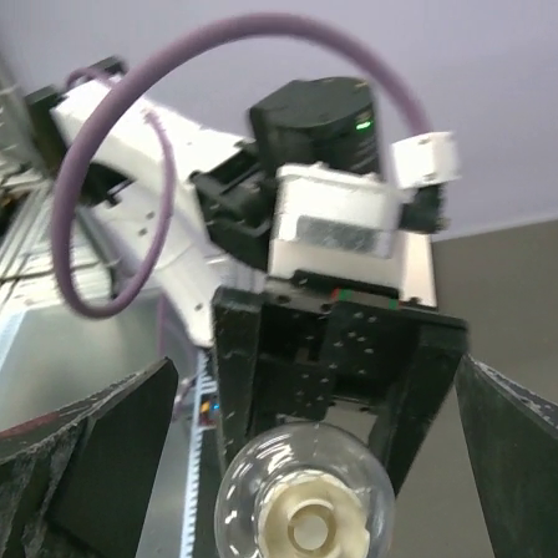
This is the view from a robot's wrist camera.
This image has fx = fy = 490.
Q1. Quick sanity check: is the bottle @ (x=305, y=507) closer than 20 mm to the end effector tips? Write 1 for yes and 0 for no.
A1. 0

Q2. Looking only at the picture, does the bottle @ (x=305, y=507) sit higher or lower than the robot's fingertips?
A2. lower

